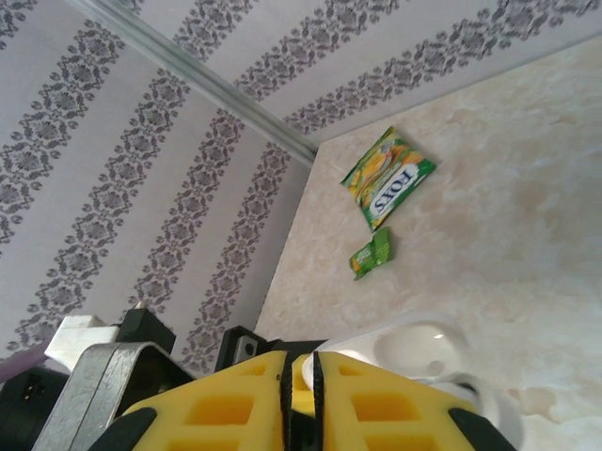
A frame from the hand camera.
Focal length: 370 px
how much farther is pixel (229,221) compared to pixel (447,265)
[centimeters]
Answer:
32.8
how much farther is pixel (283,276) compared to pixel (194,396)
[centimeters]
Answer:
67.9
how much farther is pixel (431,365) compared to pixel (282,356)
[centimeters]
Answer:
2.6
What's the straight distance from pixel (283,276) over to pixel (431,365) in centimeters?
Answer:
64.3
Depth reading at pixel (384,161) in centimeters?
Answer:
60.6
